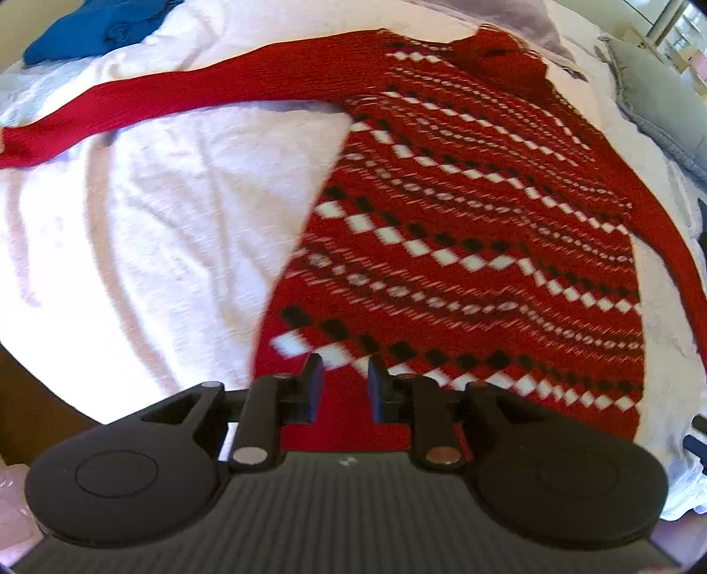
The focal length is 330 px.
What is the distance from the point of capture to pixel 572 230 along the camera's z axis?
0.27 metres

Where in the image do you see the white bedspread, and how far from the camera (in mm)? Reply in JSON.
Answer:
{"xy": [154, 230], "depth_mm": 203}

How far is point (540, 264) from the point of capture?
24.6 cm

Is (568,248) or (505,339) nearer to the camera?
(505,339)

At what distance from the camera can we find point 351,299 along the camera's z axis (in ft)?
0.68

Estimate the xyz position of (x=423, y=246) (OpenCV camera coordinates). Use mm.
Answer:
(55, -25, 234)

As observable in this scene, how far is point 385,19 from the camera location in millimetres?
394

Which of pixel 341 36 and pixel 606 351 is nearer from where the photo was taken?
pixel 606 351

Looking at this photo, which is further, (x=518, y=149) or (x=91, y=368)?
(x=518, y=149)

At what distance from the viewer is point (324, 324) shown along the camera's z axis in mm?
198

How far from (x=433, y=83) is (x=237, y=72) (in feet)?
0.75

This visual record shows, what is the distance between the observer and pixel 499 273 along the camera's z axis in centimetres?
23.5

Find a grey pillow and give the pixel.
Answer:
(663, 92)

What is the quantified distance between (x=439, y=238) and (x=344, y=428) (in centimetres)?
15.2

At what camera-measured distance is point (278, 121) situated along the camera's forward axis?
0.27 meters

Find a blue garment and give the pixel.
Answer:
(89, 26)

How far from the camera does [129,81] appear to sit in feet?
0.88

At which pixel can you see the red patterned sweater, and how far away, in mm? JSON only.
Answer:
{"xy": [464, 230], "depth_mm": 246}

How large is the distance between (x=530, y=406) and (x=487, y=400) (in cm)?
1.3

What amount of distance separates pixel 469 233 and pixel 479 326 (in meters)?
0.08

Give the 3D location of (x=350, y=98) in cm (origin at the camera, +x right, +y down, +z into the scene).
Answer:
(0.3, -18.5, 29.4)
